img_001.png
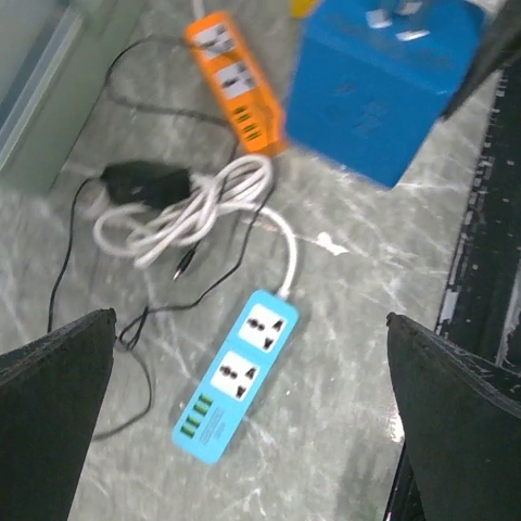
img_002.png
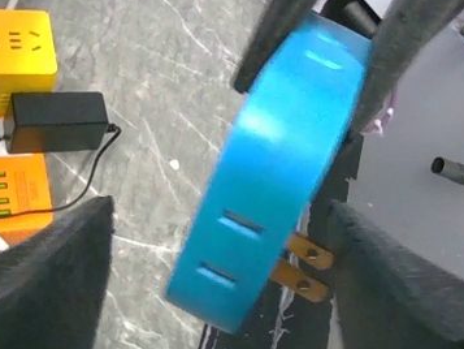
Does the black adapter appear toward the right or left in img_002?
left

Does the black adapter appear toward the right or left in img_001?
left

